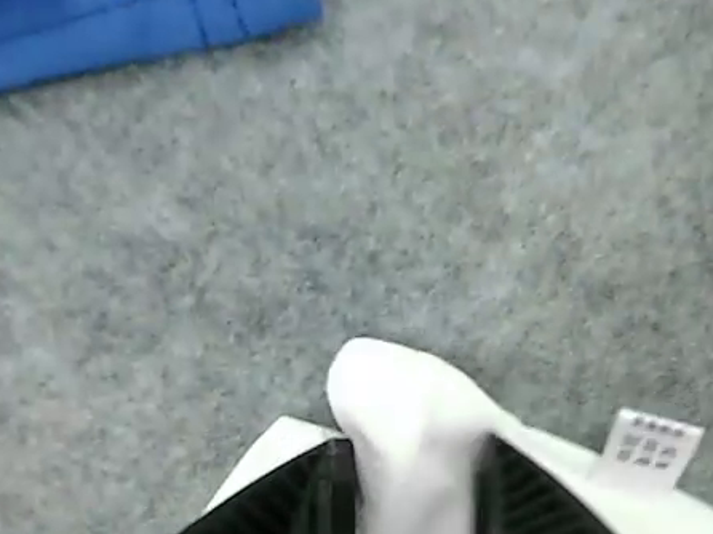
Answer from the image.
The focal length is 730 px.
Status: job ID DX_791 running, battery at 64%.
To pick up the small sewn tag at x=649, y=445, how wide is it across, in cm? roughly 1.5 centimetres
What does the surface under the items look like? Mottled grey, like felt or carpet
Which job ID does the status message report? The job ID is DX_791.
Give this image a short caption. Gripper bunching up white fabric
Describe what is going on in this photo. A dark two-fingered gripper is at a piece of white fabric, which bunches up between its fingers. The fabric has a small white tag with dark printing and lies on a speckled grey surface. The edge of something blue, which looks like stitched fabric, shows in the top left corner.
